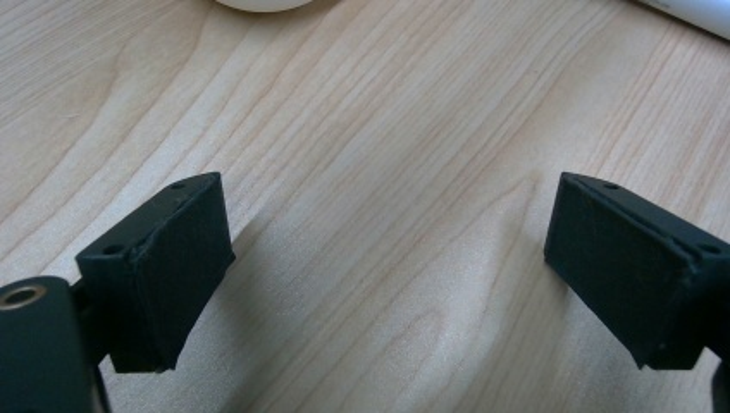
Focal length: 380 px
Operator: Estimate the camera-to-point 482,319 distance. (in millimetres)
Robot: 92
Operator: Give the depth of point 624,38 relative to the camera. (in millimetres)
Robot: 130
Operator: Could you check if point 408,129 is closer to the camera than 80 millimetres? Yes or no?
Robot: No
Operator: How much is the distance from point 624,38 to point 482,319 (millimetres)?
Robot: 113
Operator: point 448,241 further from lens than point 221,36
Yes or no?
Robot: No
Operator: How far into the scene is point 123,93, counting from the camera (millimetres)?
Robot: 118
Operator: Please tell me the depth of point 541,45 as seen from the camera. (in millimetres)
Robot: 128
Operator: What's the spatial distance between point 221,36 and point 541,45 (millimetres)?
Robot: 110
